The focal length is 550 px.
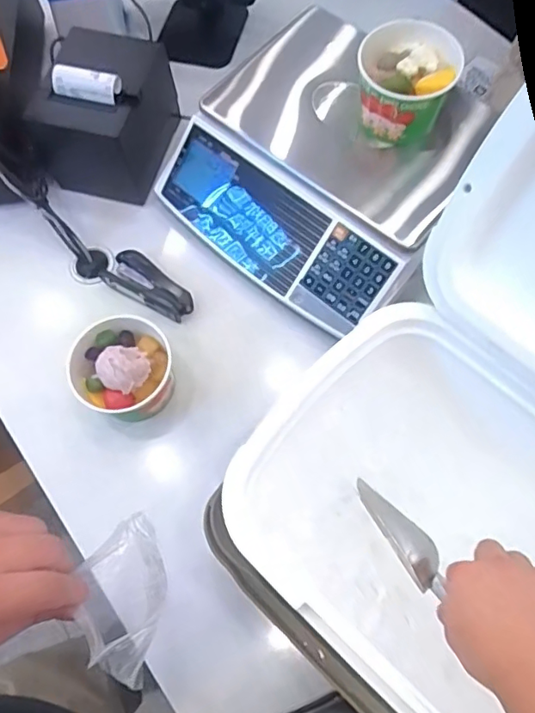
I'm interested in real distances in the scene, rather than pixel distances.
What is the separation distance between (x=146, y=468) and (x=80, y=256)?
0.288 metres

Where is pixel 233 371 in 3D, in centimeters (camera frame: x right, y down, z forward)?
(-4.0, 1.8, 65.4)

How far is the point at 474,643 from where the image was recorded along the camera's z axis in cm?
35.4

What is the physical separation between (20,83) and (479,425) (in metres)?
0.759

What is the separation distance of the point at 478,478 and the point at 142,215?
0.504 meters

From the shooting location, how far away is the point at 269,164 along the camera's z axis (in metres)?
0.613

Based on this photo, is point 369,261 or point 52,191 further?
point 52,191

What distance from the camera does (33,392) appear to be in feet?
2.089

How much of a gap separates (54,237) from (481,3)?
696 millimetres

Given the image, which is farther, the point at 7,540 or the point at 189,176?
the point at 189,176

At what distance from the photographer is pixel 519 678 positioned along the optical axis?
323mm

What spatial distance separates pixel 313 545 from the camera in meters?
0.474

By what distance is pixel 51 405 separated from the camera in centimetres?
62.9

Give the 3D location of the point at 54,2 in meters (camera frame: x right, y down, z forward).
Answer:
(-0.254, -0.424, 0.659)

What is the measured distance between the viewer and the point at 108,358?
0.569 metres

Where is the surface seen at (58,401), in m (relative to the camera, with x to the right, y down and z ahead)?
(-0.239, 0.052, 0.629)

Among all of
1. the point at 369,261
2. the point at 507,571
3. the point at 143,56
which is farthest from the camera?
the point at 143,56

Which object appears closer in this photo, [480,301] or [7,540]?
[7,540]

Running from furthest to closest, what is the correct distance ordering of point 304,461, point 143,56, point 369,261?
point 143,56
point 369,261
point 304,461

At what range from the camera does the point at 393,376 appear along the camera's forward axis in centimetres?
49.6

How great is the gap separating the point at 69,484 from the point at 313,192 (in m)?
0.416

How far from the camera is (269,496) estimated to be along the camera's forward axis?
1.537 feet

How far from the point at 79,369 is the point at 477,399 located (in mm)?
406
